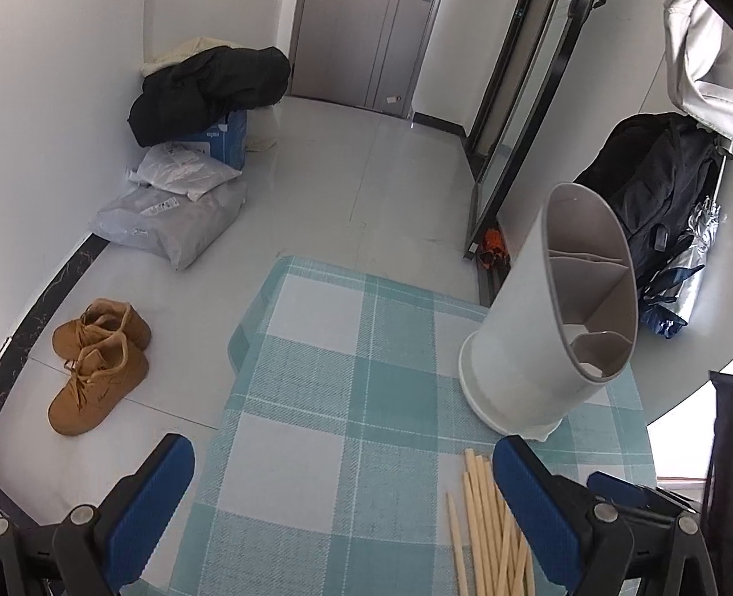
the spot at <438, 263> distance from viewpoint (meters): 1.102
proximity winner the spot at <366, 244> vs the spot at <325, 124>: spot at <366, 244>
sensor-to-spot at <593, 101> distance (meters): 0.676
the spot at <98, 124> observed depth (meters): 0.657
